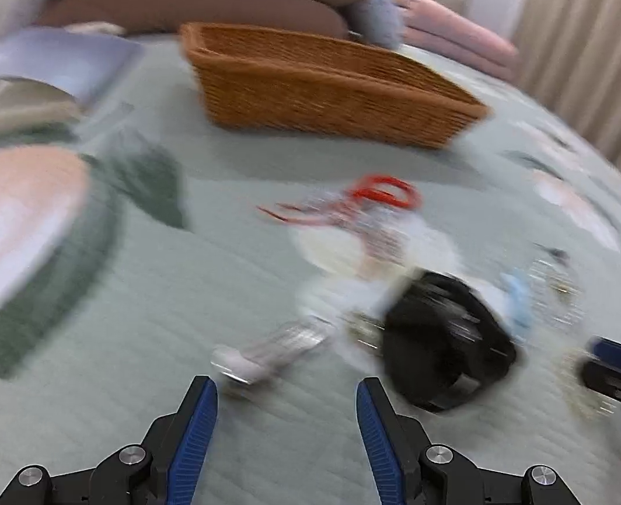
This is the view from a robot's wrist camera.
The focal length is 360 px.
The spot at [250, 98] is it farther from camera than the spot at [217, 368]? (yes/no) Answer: yes
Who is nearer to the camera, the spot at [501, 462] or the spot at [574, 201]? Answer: spot at [501, 462]
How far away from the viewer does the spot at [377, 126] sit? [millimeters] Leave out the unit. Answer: 301
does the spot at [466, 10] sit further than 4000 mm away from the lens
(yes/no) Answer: no
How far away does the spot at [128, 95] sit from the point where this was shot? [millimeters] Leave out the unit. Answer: 298
